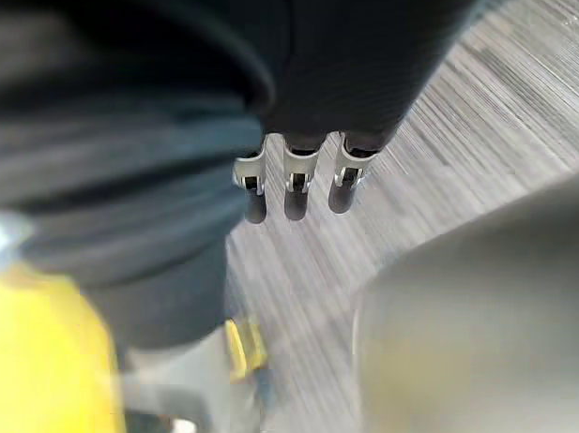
The spot at pixel [233, 222] or the spot at pixel [389, 202], farther from camera? Format: JSON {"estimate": "spot at pixel [389, 202]"}
Find the depth of the spot at pixel [409, 181]. Use cm. Format: JSON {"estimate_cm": 60.2}
Give the depth of the spot at pixel [371, 108] relative to the camera. Use cm. Format: JSON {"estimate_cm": 7.0}
Along the viewing direction, how far away is the spot at pixel [291, 201] (cm)? Format: JSON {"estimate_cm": 16.6}
